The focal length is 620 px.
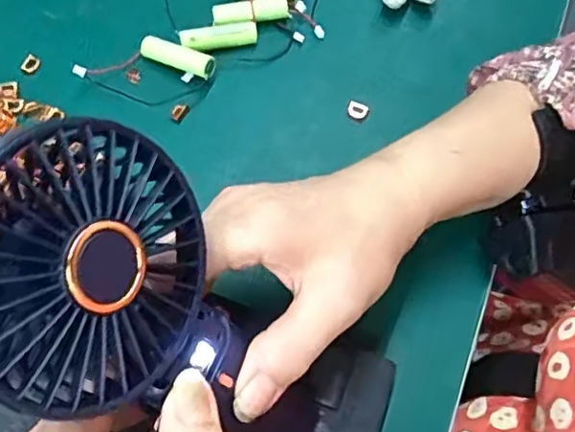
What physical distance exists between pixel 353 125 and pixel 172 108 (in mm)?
114

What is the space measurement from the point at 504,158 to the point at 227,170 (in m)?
0.162

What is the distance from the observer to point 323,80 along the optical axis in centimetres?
40.5

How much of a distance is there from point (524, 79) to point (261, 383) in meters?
0.211

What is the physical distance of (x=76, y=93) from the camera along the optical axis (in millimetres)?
391

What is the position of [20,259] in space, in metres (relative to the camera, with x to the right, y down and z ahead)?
(-0.079, 0.012, 0.183)

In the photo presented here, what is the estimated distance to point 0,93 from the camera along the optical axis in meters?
0.392

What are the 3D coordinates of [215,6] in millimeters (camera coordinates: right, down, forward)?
(-49, -142, 416)

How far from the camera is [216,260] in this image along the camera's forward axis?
0.792 ft

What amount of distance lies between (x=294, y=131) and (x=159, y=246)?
0.642 feet

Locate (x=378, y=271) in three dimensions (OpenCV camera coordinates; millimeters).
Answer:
(38, 23, 260)

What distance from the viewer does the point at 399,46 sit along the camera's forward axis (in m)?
0.426

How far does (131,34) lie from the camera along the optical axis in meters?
0.408

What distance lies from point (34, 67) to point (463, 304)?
0.305m

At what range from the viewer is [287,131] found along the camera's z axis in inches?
15.24

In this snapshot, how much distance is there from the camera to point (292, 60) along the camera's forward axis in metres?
0.415

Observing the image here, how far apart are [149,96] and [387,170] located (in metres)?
0.185

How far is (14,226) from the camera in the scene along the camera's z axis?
184 mm
